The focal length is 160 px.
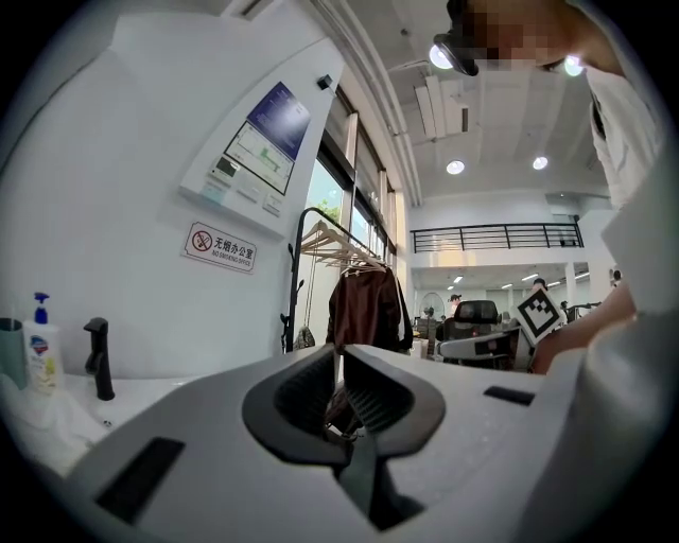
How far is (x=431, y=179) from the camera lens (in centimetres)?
467.1

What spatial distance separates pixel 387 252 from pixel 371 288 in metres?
2.732

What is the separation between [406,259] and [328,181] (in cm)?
321.7

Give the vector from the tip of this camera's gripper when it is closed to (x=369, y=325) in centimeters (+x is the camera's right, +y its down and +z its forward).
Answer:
(21.6, 35.2, 95.1)

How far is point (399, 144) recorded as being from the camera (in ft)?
10.786

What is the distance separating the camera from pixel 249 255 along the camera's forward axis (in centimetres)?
56.3

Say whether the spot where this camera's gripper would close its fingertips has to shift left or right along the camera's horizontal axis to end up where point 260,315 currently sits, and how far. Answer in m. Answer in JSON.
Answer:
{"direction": "left", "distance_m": 0.310}

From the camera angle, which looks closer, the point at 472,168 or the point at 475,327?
the point at 475,327

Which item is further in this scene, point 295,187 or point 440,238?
point 440,238

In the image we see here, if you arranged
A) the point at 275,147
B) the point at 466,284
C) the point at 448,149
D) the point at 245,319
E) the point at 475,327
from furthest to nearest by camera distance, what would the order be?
the point at 466,284 > the point at 448,149 > the point at 475,327 > the point at 275,147 > the point at 245,319

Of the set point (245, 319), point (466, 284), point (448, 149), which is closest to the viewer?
point (245, 319)

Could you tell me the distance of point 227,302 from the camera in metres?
0.476

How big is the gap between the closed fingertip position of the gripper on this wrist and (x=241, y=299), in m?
0.547

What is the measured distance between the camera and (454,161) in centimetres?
363.2

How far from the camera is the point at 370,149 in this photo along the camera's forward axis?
327.1cm

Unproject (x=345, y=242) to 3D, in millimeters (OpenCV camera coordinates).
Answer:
(42, -136, 860)

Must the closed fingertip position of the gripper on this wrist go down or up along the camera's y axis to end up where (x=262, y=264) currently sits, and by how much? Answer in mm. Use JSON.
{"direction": "up", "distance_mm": 63}

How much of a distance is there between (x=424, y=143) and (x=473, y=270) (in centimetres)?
415.2

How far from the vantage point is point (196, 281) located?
39.5 centimetres

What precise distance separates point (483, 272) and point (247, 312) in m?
6.034

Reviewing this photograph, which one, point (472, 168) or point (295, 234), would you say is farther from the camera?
point (472, 168)

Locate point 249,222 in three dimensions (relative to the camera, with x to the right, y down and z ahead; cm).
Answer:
(-32.2, -16.5, 53.1)

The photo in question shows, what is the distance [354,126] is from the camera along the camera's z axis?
225.7cm

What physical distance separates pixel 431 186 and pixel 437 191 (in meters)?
0.333

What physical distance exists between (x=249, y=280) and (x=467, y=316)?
1.513 metres

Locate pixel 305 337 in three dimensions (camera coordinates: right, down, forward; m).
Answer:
(-0.141, 0.308, 0.650)

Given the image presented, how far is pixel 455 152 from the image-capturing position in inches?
137.63
